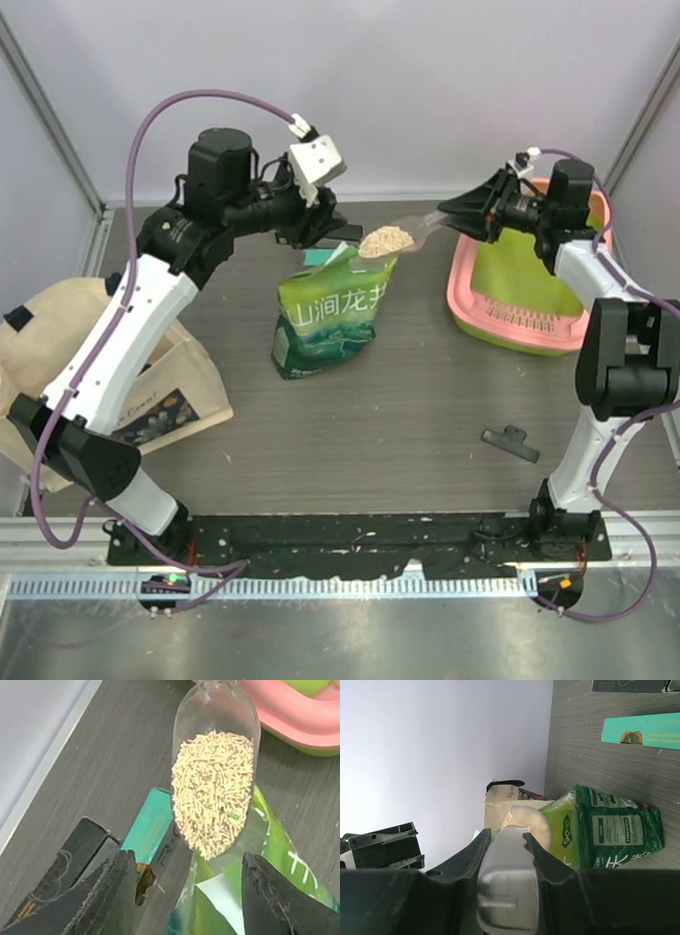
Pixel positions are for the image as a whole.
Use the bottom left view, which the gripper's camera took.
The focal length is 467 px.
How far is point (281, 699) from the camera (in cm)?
46.9
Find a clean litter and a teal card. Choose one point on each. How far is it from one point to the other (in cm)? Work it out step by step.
Clean litter: pixel (212, 789), depth ~ 30.3 cm
Teal card: pixel (142, 827), depth ~ 51.8 cm
Difference across the image ~ 7.9 cm
Depth difference = 51.8 - 30.3 = 21.5 cm
Straight-line distance = sqrt(difference across the image**2 + depth difference**2) = sqrt(7.9**2 + 21.5**2) = 22.9 cm
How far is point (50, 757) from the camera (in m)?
0.649
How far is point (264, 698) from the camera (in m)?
0.479
